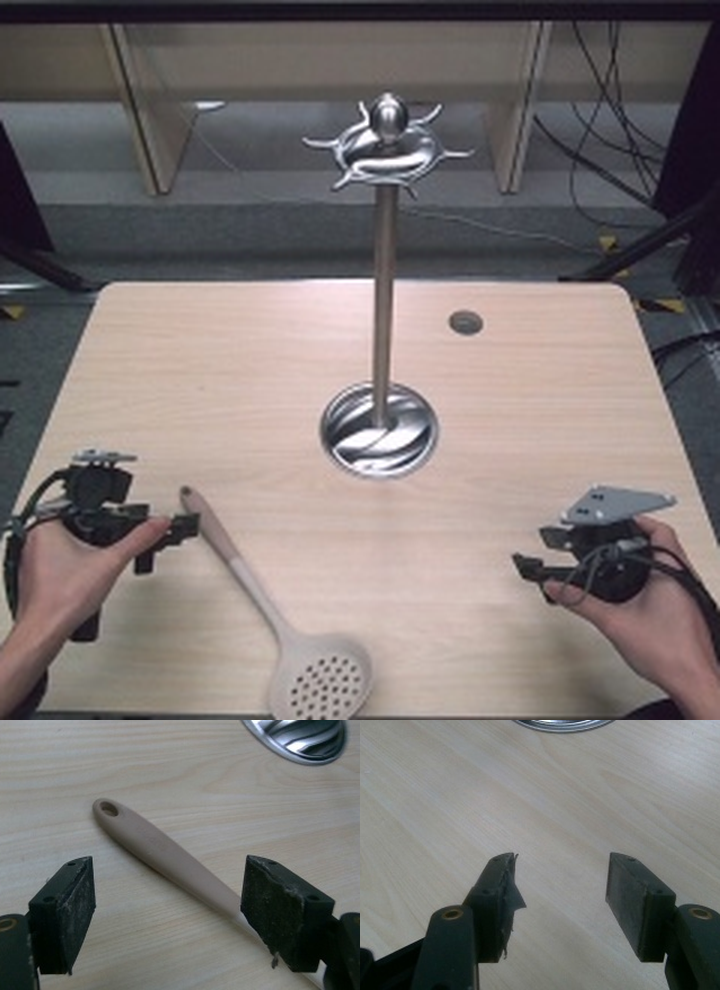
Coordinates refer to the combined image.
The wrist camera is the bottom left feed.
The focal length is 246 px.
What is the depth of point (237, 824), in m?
0.20
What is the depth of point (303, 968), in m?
0.07
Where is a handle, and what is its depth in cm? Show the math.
Pixel: (159, 846)
Edges: (94, 803), (239, 912)
Size in pixels = sqrt((239 - 94)^2 + (912 - 803)^2) = 181 px
Real size ≈ 12.3 cm
Depth = focal length * real size / size in pixels = 246 * 12.3 / 181 = 16.7 cm
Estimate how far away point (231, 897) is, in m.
0.17
